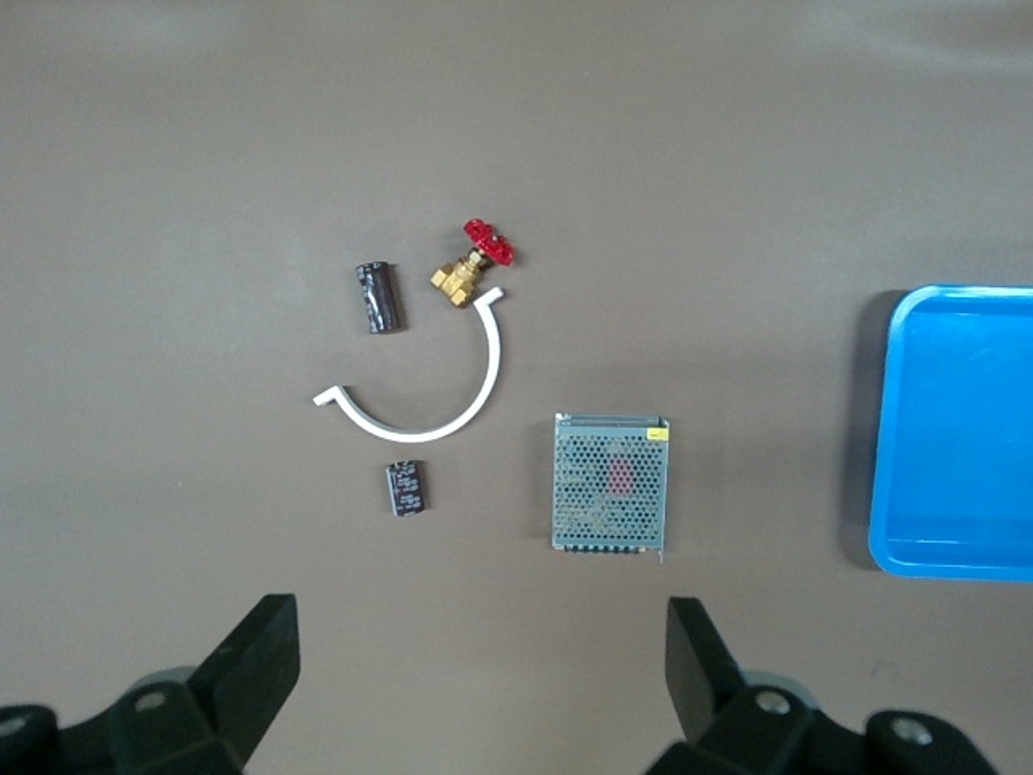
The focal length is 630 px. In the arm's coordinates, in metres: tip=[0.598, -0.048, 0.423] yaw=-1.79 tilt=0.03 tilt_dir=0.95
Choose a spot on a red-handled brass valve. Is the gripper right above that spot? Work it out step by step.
Red-handled brass valve: at (457, 278)
Where the gripper would land: (524, 425)
Error right in the picture ≈ -0.056 m
Error up in the picture ≈ 0.136 m
Picture right, in the arm's axes = (cos(yaw), sin(yaw)) = (cos(-1.79), sin(-1.79)) = (-0.217, -0.976)
Picture up, in the arm's axes = (-sin(yaw), cos(yaw)) = (0.976, -0.217)
Move = error right * picture right + error up * picture up = -0.056 * (-0.217, -0.976) + 0.136 * (0.976, -0.217) = (0.145, 0.025) m
Target = tip + move = (0.598, -0.048) + (0.145, 0.025) = (0.743, -0.023) m
Distance to move = sqrt(0.145^2 + 0.025^2) = 0.147 m
Lined up (within 0.02 m)? 0.147 >= 0.02, so no
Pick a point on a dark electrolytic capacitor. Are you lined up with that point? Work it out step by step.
Dark electrolytic capacitor: at (375, 275)
Where the gripper would land: (524, 425)
Error right in the picture ≈ -0.130 m
Error up in the picture ≈ 0.141 m
Picture right, in the arm's axes = (cos(yaw), sin(yaw)) = (cos(-1.79), sin(-1.79)) = (-0.217, -0.976)
Picture up, in the arm's axes = (-sin(yaw), cos(yaw)) = (0.976, -0.217)
Move = error right * picture right + error up * picture up = -0.130 * (-0.217, -0.976) + 0.141 * (0.976, -0.217) = (0.166, 0.096) m
Target = tip + move = (0.598, -0.048) + (0.166, 0.096) = (0.764, 0.048) m
Distance to move = sqrt(0.166^2 + 0.096^2) = 0.192 m
Lined up (within 0.02 m)? 0.192 >= 0.02, so no
